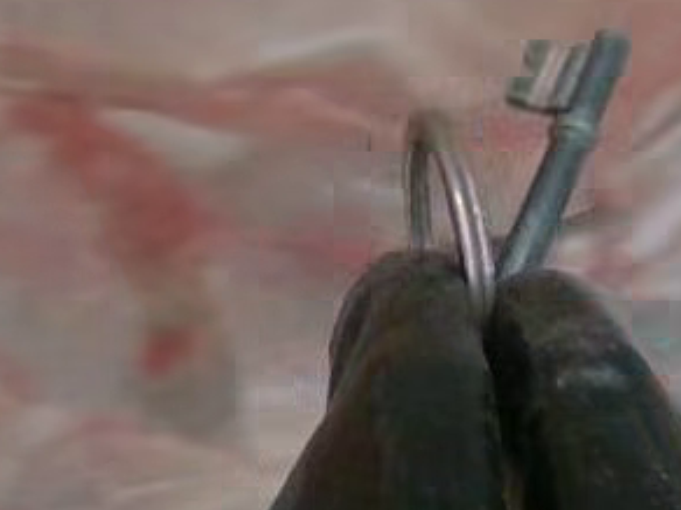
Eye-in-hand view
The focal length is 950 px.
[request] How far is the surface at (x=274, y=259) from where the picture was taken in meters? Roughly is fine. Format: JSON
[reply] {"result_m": 0.24}
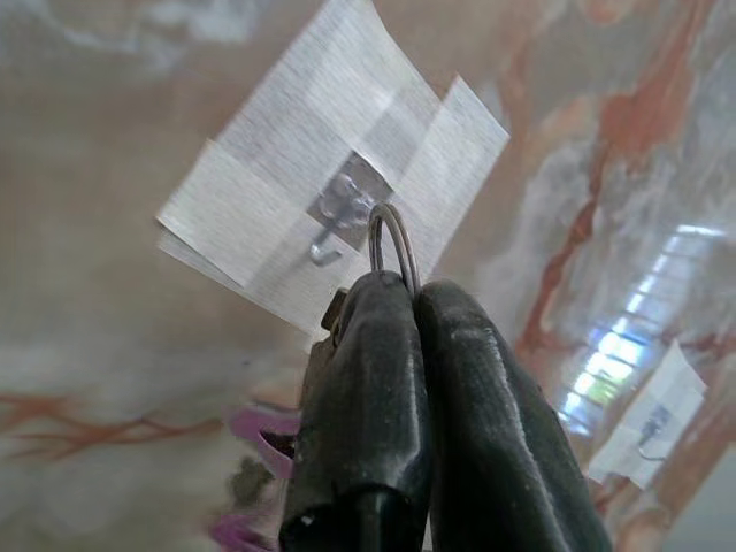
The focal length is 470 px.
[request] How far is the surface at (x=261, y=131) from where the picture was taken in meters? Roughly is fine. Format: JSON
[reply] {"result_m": 0.14}
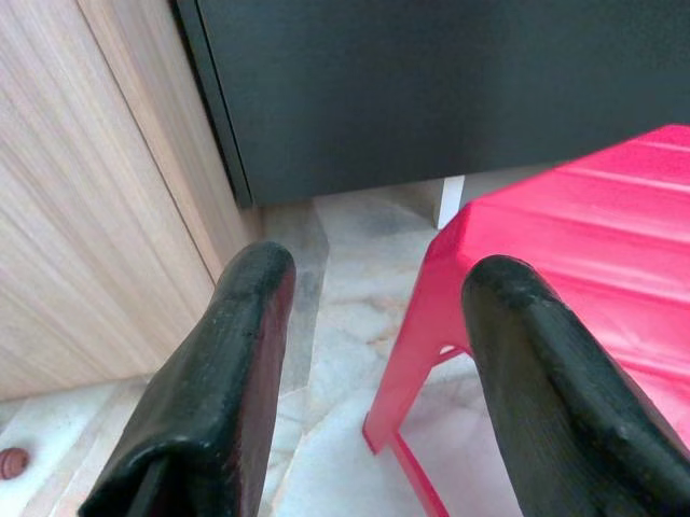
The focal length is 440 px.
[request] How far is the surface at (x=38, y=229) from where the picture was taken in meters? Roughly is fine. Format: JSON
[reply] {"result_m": 0.40}
